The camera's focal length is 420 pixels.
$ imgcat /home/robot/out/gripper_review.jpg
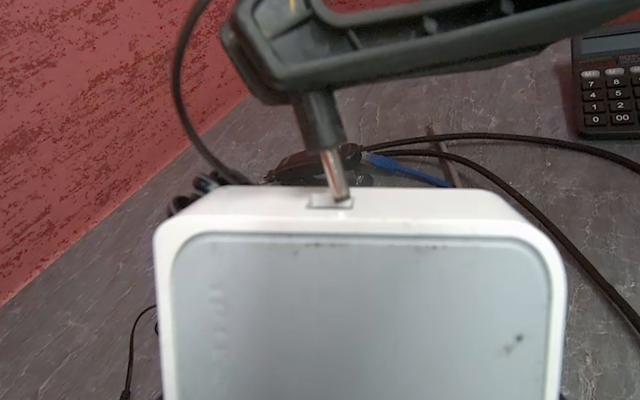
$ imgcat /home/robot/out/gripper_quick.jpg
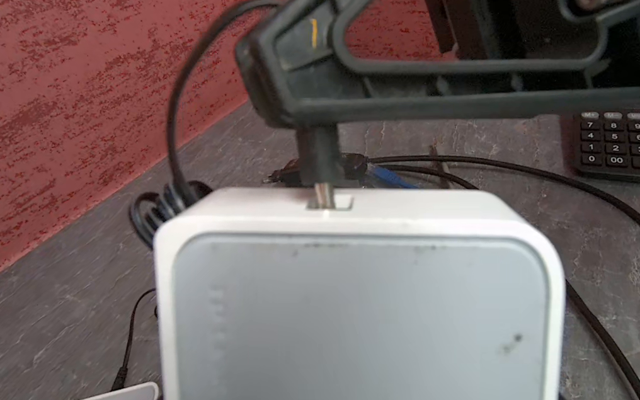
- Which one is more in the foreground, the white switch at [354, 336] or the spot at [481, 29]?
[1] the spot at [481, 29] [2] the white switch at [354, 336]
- 2
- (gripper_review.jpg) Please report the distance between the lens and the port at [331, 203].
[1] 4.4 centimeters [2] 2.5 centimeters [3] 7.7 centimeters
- 3
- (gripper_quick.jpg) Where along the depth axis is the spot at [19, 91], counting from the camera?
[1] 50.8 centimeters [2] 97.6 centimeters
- 1
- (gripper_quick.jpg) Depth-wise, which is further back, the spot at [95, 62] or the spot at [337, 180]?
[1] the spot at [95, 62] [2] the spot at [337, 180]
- 1
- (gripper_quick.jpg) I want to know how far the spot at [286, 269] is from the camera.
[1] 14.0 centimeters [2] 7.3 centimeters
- 2
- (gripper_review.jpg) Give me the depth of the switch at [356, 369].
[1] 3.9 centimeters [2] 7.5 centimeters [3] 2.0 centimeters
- 2
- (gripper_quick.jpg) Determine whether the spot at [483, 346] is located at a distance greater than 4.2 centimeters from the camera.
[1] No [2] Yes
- 2
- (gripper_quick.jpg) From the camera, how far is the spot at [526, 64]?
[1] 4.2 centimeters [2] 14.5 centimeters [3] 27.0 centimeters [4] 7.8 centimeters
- 4
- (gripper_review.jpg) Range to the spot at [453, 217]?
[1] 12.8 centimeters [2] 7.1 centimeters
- 2
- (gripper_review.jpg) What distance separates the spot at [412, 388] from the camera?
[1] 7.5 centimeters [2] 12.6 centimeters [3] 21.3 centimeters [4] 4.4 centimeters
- 1
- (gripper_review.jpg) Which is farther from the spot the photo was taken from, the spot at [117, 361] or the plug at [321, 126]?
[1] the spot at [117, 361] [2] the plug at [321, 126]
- 1
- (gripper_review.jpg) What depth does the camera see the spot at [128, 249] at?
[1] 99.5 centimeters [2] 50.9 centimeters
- 2
